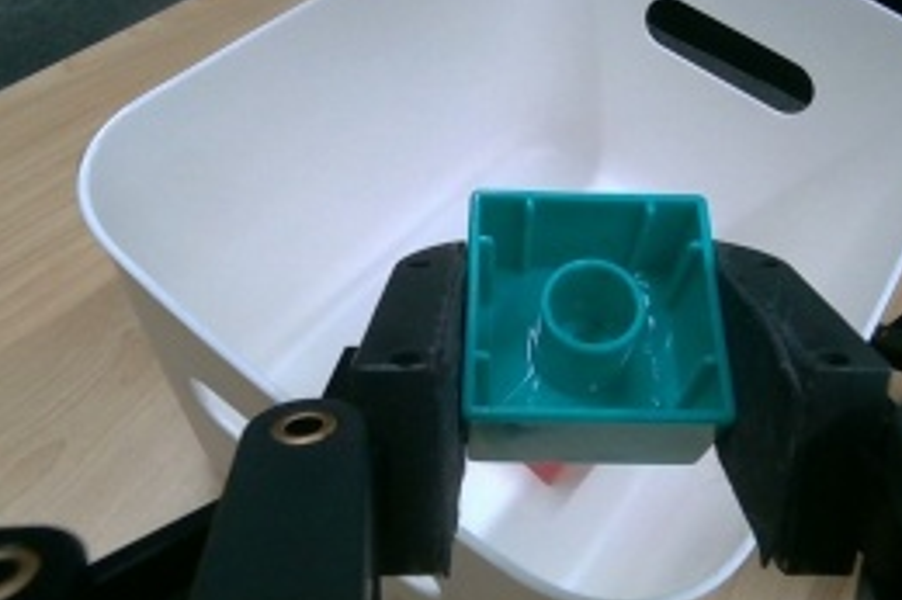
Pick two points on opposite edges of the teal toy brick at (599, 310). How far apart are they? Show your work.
Actual size ≈ 3.7 cm
Endpoints: (597, 458), (602, 195)
Size in pixels = √((602 − 597)² + (458 − 195)²) = 263 px
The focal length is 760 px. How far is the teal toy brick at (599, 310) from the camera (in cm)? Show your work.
Depth = focal length × actual size / size in pixels = 760 × 3.7 / 263 = 10.7 cm
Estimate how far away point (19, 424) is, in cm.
28.2
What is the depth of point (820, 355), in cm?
7.6
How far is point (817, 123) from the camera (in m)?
0.321
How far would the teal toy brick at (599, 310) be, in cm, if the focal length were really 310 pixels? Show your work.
Depth = focal length × actual size / size in pixels = 310 × 3.7 / 263 = 4.4 cm
